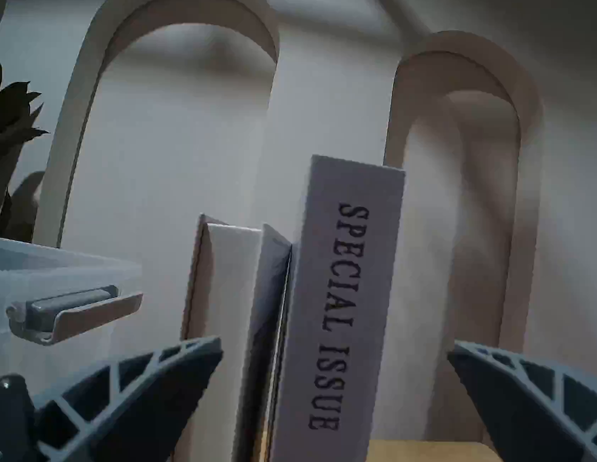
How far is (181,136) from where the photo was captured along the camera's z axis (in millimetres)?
1523

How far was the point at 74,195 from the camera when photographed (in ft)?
4.812

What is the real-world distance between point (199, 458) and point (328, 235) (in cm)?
12.1

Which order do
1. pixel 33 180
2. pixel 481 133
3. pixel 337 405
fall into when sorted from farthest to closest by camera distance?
pixel 481 133, pixel 33 180, pixel 337 405

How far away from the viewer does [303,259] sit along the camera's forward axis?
140 millimetres

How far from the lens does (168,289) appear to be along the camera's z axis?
146.8 centimetres

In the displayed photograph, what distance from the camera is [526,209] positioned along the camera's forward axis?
1.552 m

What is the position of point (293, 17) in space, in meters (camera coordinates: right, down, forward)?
(-0.030, -0.902, 1.419)

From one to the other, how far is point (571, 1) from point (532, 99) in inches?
31.12

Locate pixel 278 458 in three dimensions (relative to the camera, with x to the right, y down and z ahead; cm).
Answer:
(-0.9, 9.4, 13.4)

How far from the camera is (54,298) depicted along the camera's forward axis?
22.4cm

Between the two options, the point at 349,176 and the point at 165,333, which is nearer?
the point at 349,176

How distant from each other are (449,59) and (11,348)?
2010mm

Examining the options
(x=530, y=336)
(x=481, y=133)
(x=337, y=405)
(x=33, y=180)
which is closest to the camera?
(x=337, y=405)

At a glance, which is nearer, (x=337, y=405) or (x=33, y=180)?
(x=337, y=405)

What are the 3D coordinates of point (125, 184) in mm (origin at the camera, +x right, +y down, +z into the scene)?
(-738, -198, 1489)

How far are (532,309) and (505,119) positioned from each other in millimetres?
999

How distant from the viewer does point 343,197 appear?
0.141m

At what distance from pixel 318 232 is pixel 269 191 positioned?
4.034 feet

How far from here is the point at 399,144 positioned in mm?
1618

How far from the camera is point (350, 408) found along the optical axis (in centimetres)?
13.7

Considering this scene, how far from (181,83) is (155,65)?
0.495 ft

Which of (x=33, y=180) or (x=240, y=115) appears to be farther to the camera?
(x=240, y=115)
